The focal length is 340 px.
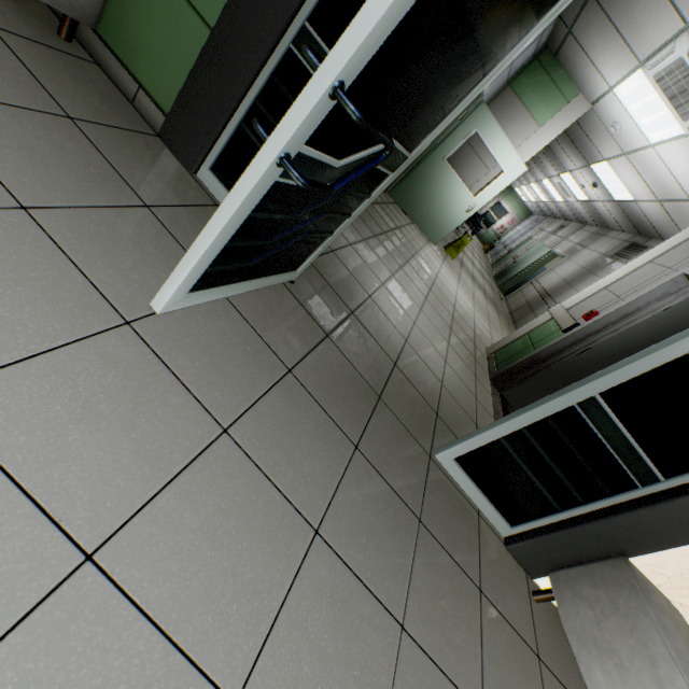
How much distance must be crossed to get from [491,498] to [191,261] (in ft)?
7.32

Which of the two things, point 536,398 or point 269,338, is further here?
point 536,398

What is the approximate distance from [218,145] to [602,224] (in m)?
11.5

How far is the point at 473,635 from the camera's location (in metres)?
1.55

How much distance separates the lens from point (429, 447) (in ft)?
7.33

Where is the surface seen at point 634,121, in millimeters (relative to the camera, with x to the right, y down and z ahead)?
(4148, -3194, 4926)

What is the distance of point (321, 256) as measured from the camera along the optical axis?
2701 millimetres

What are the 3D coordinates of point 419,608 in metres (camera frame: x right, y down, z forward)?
(0.31, 1.09, 1.42)

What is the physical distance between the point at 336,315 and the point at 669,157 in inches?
226

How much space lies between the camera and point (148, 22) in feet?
5.96

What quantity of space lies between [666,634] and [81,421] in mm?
2618

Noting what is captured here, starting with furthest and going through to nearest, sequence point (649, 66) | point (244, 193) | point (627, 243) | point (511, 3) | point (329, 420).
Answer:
point (627, 243) > point (649, 66) > point (329, 420) > point (511, 3) > point (244, 193)

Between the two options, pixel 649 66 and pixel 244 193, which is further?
pixel 649 66

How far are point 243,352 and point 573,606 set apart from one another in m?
2.26

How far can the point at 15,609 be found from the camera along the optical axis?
673 millimetres

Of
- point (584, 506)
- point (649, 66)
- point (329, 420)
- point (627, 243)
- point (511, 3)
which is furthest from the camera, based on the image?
point (627, 243)

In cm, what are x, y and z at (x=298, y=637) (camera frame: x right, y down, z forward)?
(-14, 87, 102)

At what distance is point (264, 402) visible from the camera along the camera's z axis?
1.44 meters

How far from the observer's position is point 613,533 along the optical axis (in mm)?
1938

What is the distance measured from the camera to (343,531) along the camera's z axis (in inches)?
53.5

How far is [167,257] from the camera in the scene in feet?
4.91

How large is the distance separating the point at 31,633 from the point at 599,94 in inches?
307

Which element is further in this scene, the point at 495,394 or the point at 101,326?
the point at 495,394
